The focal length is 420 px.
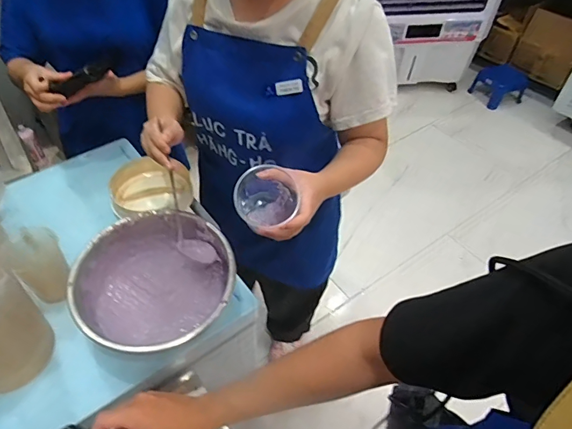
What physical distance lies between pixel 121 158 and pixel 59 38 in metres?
0.294

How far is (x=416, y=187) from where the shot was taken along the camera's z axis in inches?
88.00

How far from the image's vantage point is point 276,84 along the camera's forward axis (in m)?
0.697

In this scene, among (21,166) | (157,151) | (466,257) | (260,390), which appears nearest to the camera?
(260,390)

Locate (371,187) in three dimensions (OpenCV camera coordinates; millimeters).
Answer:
(432, -136, 2184)

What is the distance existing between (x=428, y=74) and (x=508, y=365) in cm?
233.7

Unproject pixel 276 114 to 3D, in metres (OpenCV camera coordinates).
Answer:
(-0.018, -0.174, 0.723)

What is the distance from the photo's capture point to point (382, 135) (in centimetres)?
79.5

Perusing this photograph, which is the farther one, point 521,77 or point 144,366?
point 521,77

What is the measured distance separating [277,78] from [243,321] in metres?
0.433

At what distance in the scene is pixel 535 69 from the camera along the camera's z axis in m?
2.389

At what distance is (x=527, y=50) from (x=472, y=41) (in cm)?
32.4

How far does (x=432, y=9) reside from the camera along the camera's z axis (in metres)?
2.162

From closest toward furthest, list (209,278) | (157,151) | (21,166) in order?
(157,151) → (209,278) → (21,166)

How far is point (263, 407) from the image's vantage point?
1.620 ft

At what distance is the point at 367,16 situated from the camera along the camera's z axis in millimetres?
660

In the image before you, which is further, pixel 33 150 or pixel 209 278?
pixel 33 150

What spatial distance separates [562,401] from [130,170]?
83.6cm

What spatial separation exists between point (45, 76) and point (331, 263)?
819 millimetres

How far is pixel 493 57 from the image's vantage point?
238.5 centimetres

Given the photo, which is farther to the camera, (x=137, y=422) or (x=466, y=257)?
(x=466, y=257)

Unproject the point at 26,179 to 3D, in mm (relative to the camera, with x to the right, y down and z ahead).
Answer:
(-613, -82, 932)

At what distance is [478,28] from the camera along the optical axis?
225.0 cm
